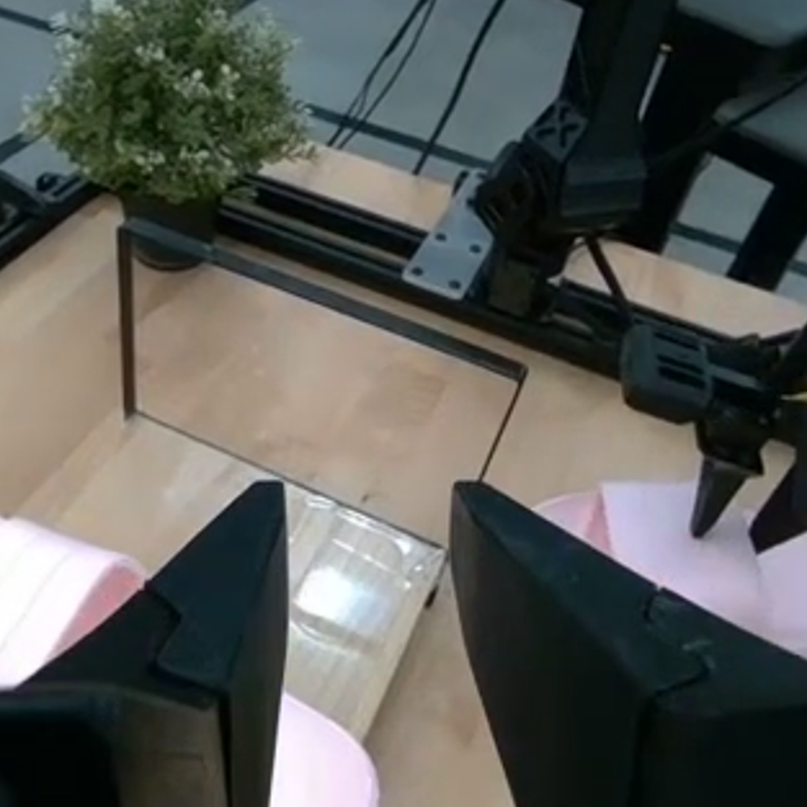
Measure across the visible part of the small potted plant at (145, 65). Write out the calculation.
True span: about 15.5 cm
Endpoints: (82, 5), (256, 170)
Span in pixels = sqrt((256 - 82)^2 + (170 - 5)^2) = 240 px
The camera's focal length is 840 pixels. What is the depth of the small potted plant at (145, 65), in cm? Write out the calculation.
Depth = focal length * true span / span in pixels = 840 * 15.5 / 240 = 54.2 cm
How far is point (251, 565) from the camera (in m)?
0.080
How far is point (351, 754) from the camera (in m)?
0.330
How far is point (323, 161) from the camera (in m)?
0.800
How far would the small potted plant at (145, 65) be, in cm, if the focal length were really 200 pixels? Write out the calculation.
Depth = focal length * true span / span in pixels = 200 * 15.5 / 240 = 12.9 cm
